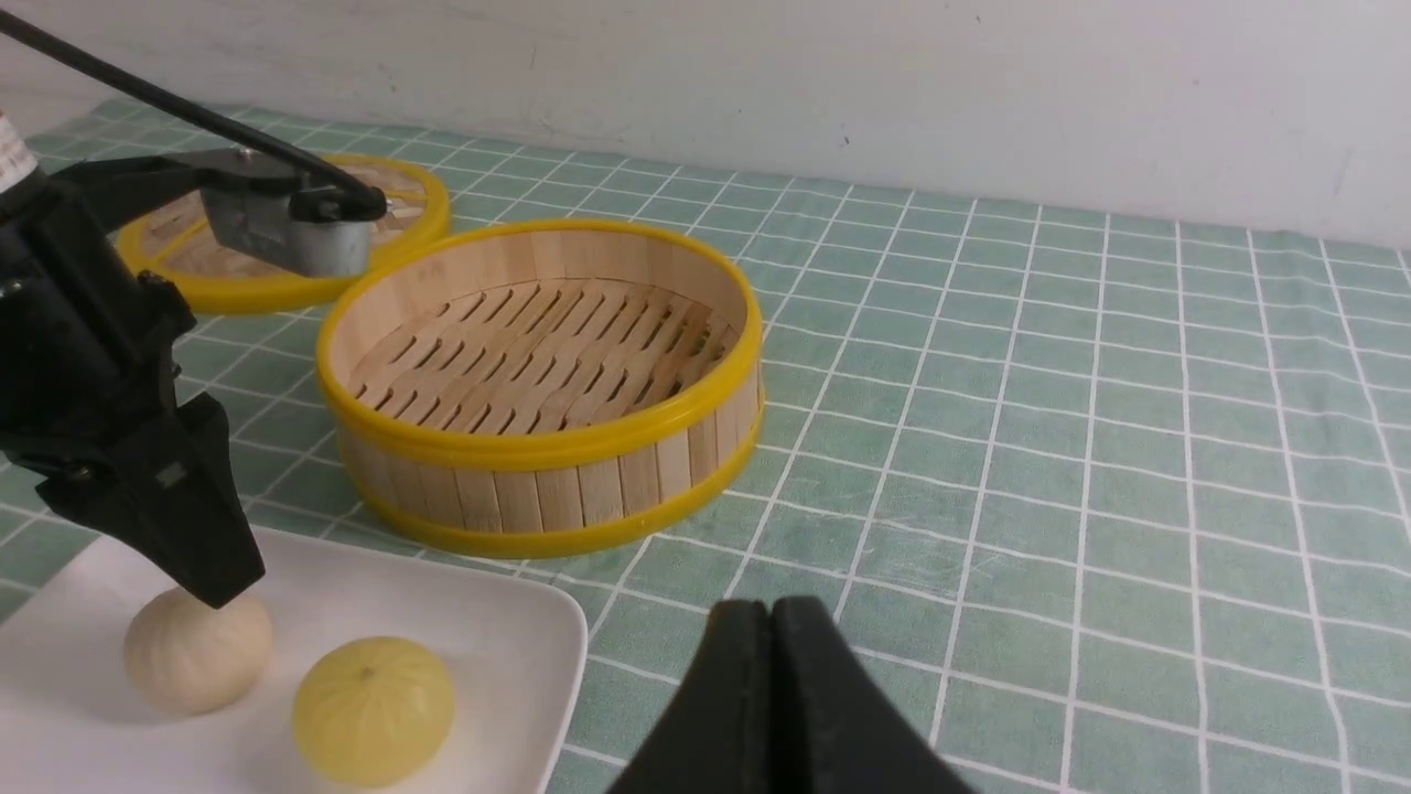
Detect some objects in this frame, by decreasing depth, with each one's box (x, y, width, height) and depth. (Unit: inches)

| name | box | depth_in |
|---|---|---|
| round wooden basket | [316, 219, 448, 339] | 21.6 |
| white tray | [0, 529, 588, 265] | 15.5 |
| yellow round object | [292, 636, 163, 152] | 13.9 |

